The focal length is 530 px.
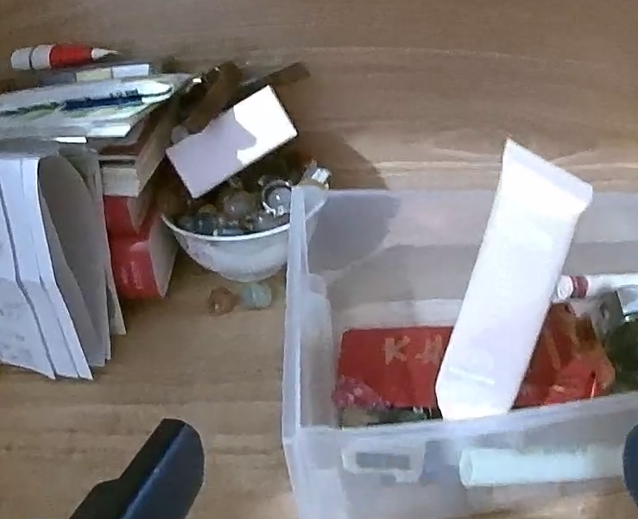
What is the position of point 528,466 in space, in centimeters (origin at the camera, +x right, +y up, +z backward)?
(7.8, -8.0, -18.0)

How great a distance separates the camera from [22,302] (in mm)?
249

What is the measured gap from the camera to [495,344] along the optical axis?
182 mm

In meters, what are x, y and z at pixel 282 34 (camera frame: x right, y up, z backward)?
(-0.029, 0.151, -0.338)

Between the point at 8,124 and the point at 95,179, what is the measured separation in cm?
5.9

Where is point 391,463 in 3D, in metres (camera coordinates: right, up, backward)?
(0.023, -0.068, -0.167)

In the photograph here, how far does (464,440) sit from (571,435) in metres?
0.042

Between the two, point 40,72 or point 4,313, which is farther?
point 40,72

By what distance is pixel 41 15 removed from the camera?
1.029 feet

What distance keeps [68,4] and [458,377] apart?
34.4cm

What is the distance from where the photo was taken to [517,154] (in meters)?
0.154

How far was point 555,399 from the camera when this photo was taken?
0.219 m

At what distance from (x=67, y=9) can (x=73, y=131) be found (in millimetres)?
153

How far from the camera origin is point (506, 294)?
0.558ft

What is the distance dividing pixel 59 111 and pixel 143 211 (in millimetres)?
81

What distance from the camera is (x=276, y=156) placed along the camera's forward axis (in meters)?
0.351

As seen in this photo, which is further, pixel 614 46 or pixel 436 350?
pixel 614 46

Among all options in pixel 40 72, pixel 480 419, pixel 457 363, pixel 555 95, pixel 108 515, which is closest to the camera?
pixel 108 515

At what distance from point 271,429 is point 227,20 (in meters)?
0.258

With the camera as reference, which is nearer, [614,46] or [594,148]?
[614,46]

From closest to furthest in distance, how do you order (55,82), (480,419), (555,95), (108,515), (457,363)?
(108,515) < (480,419) < (457,363) < (55,82) < (555,95)

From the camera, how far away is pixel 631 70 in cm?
35.0

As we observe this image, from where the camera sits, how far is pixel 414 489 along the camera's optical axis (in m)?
0.183
